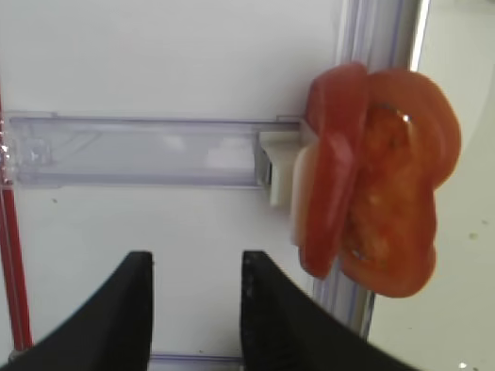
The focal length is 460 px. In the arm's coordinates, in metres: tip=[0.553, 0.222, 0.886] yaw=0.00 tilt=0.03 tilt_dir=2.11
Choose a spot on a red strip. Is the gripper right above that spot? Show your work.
Red strip: pixel (8, 247)
Where the gripper would land: (197, 158)
Error right in the picture ≈ -0.100 m
Error up in the picture ≈ -0.051 m
Picture right, in the arm's axes = (cos(yaw), sin(yaw)) = (cos(0.00), sin(0.00)) = (1.000, 0.000)
Picture up, in the arm's axes = (-sin(yaw), cos(yaw)) = (0.000, 1.000)
Move = error right × picture right + error up × picture up = -0.100 × (1.000, 0.000) + (-0.051) × (0.000, 1.000) = (-0.100, -0.051) m
Goal = tip + move = (0.553, 0.222) + (-0.100, -0.051) = (0.453, 0.171) m
Distance to move = √((-0.100)² + (-0.051)²) = 0.112 m
Lined up (within 0.02 m)? 0.112 ≥ 0.02, so no
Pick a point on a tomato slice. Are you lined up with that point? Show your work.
Tomato slice: pixel (337, 105)
Where the gripper would land: (197, 158)
Error right in the picture ≈ 0.047 m
Error up in the picture ≈ 0.037 m
Picture right, in the arm's axes = (cos(yaw), sin(yaw)) = (cos(0.00), sin(0.00)) = (1.000, 0.000)
Picture up, in the arm's axes = (-sin(yaw), cos(yaw)) = (0.000, 1.000)
Move = error right × picture right + error up × picture up = 0.047 × (1.000, 0.000) + 0.037 × (0.000, 1.000) = (0.047, 0.037) m
Goal = tip + move = (0.553, 0.222) + (0.047, 0.037) = (0.600, 0.259) m
Distance to move = √(0.047² + 0.037²) = 0.060 m
Lined up (within 0.02 m)? 0.060 ≥ 0.02, so no
